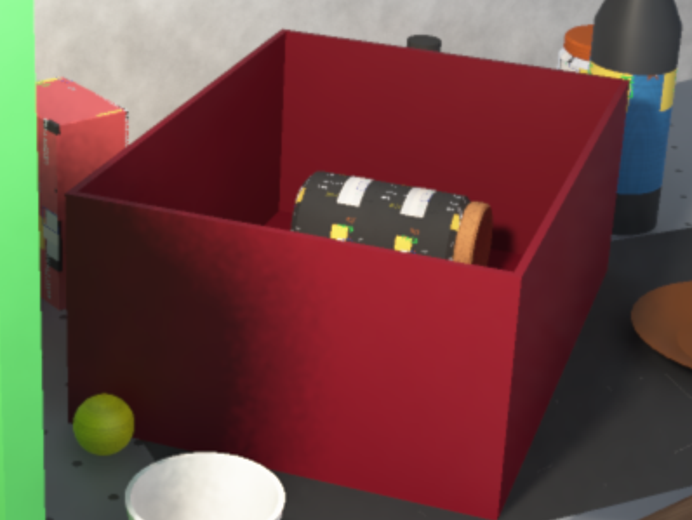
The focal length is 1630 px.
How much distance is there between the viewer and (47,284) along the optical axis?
127.3cm

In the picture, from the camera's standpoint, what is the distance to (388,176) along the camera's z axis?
141.2 cm

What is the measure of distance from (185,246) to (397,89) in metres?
0.395

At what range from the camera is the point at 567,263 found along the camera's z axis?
1148mm

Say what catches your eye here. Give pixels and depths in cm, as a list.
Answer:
- ball [103, 425]: 106.4 cm
- bottle [644, 58]: 138.5 cm
- jar [393, 218]: 128.9 cm

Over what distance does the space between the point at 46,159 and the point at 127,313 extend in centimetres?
21.1

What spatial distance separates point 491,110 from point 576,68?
0.164 metres

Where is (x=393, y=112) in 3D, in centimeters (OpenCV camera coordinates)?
(4.1, -12.6, 138.6)

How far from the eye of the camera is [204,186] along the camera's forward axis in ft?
4.167

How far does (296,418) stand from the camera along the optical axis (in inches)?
41.70

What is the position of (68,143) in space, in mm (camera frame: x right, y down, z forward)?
(-207, -87, 1217)

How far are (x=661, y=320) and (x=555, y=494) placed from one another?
0.260m

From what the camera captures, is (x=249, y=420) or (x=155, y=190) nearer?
(x=249, y=420)

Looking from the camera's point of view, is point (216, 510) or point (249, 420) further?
point (249, 420)

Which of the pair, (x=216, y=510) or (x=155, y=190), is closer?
(x=216, y=510)

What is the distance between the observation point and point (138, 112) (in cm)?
155.6

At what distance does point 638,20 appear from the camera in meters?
1.376

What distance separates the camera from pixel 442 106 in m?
1.370
